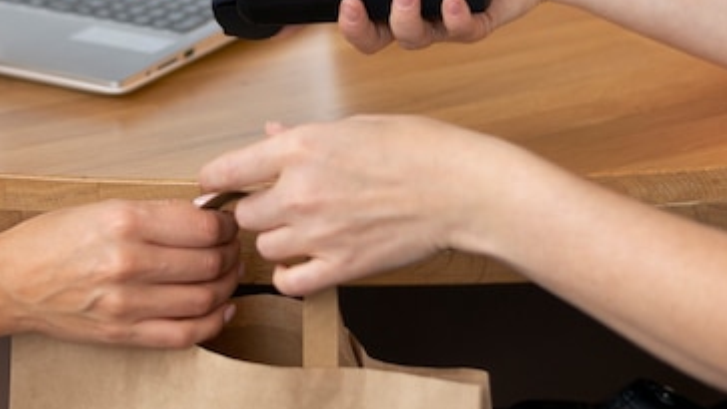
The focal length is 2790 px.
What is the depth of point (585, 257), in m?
1.380
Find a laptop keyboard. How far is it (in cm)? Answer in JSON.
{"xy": [107, 1], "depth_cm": 179.5}
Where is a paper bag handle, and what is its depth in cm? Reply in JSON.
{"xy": [321, 329], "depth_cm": 142.1}
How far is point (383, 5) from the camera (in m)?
1.547
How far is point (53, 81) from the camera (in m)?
1.693
